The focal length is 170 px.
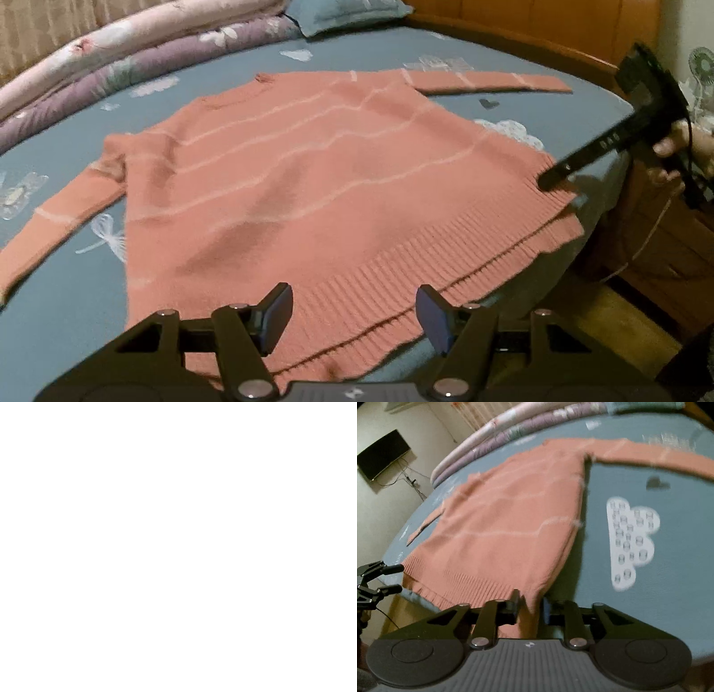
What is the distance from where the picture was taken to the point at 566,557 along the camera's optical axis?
0.16 meters

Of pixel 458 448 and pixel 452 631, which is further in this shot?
pixel 458 448

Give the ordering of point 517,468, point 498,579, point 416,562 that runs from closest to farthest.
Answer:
point 498,579 < point 416,562 < point 517,468

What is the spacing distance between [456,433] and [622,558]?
10.331ft

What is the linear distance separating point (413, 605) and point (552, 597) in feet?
1.08

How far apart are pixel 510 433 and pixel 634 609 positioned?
3.659 feet

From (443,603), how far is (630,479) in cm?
35.2

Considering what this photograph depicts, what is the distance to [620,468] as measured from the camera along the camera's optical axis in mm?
240

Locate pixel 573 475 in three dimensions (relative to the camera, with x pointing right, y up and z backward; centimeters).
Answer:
(7.1, 13.2, -24.6)

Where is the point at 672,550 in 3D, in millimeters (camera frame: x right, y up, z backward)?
(151, 5, -128)

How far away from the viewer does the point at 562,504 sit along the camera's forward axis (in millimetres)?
209

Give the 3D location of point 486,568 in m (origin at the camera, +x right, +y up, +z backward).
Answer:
(-0.061, -0.019, -0.222)

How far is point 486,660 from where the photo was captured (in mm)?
47

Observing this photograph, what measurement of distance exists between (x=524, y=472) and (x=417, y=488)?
200.8 cm

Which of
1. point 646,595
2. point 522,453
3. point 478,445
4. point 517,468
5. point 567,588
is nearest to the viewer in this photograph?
point 646,595

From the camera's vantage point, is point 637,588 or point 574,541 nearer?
point 637,588

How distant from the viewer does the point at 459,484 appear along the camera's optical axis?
74.9 cm

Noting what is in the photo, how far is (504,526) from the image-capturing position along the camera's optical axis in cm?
27.5

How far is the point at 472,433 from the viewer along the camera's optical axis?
2.14 meters

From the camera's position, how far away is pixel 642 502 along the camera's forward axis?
0.18 m

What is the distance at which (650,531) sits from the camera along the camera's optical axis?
153 mm

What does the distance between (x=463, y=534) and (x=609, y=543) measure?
0.28 m

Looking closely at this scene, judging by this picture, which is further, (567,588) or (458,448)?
(458,448)
